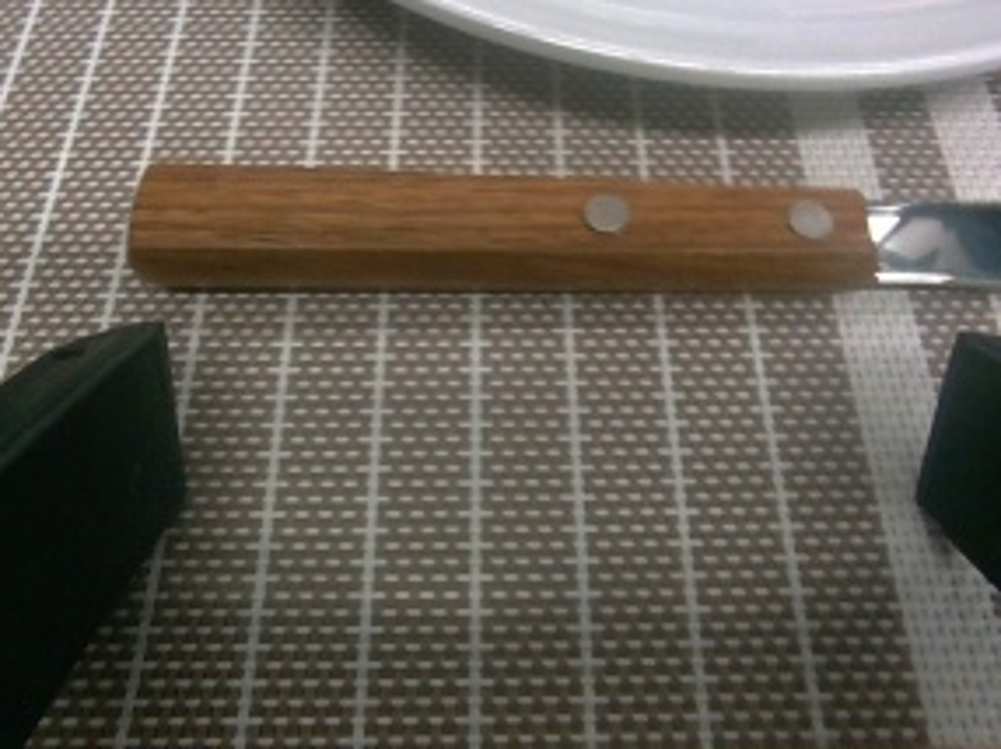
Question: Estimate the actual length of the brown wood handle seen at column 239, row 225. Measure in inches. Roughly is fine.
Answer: 4 in

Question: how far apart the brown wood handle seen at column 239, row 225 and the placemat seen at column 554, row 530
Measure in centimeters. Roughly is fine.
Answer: 5 cm

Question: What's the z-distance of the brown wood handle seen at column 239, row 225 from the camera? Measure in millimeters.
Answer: 96 mm

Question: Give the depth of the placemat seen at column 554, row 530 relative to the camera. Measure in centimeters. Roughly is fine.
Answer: 9 cm

